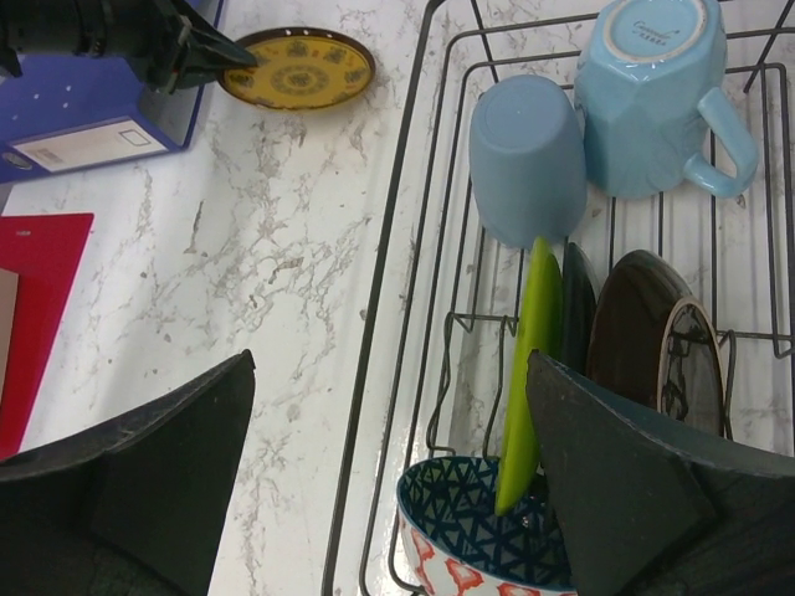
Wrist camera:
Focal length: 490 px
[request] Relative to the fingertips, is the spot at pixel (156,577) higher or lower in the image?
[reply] In the image, the spot at pixel (156,577) appears lower than the fingertips.
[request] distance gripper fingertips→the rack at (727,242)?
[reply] Distance from the claw tips to the rack is estimated at 11.6 in.
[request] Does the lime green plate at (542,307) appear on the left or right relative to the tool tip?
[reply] With the gripper as reference, the lime green plate at (542,307) sits to the right.
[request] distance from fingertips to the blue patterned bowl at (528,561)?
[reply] From the fingertips, the distance to the blue patterned bowl comes to 7.4 in.
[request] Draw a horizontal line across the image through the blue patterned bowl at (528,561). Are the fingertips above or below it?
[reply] The fingertips appear above the blue patterned bowl at (528,561) in the image.
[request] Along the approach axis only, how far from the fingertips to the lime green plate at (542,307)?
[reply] The gripper's remaining advance to be level with the lime green plate at (542,307) is 2.7 in.
